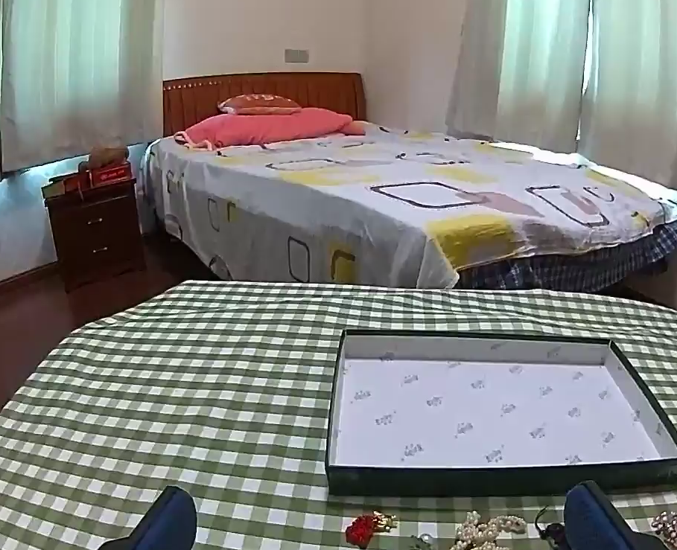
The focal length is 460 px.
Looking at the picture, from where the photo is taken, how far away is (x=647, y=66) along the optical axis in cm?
140.9

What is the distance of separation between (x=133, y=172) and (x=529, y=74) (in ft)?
6.617

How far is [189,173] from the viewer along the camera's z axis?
173.8cm

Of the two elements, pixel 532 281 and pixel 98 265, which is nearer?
pixel 532 281

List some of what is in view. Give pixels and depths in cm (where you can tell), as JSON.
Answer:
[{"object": "pearl strand", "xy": [483, 539]}, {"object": "dark nightstand", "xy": [96, 231], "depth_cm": 198.8}, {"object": "shallow dark-green box", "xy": [505, 478], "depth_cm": 30.9}, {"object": "bed", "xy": [389, 202], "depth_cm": 91.8}, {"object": "red charm", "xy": [370, 525], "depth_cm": 29.2}, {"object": "green-and-white checked cloth", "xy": [226, 402], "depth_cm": 44.4}]

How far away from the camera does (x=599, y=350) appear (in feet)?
1.596

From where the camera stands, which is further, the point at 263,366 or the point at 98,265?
the point at 98,265

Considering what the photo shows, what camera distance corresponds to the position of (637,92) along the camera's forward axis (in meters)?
1.479

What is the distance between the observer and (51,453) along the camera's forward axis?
1.204 feet

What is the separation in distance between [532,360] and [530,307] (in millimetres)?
195

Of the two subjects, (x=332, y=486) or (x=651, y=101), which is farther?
(x=651, y=101)

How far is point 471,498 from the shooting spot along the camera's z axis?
0.321 metres

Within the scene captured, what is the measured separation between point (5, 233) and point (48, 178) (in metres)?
0.372

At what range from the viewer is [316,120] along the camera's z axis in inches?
93.30

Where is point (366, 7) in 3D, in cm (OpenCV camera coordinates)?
(14.6, -189.1, 279.5)

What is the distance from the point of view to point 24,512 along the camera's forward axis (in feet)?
0.967

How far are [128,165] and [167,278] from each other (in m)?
0.615

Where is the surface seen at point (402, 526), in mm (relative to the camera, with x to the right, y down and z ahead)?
(46, 185, 300)
